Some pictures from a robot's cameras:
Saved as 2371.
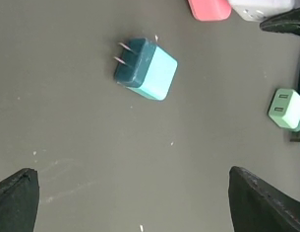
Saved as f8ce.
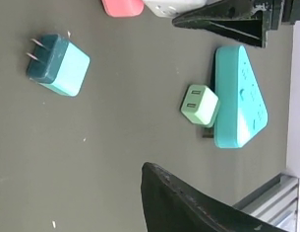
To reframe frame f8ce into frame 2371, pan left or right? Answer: left
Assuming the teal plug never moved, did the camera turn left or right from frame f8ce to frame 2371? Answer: left
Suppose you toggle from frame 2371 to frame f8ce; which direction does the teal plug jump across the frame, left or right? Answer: left
